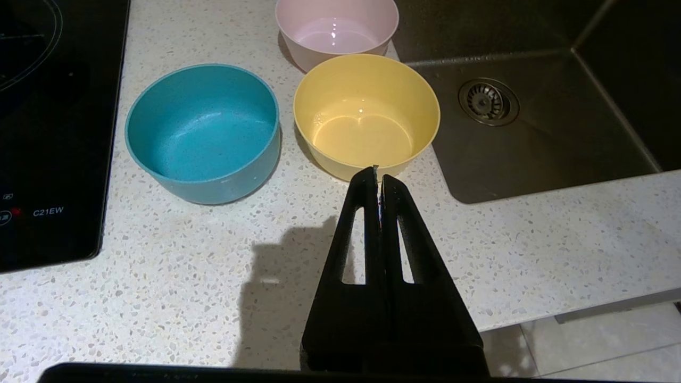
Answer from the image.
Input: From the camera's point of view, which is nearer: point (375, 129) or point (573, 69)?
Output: Point (375, 129)
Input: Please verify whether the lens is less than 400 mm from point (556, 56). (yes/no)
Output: No
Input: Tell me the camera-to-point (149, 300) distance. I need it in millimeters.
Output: Around 245 mm
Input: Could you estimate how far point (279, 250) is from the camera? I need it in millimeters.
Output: Around 268 mm
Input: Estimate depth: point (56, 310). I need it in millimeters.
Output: Around 239 mm
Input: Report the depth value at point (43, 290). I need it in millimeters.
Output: Around 244 mm
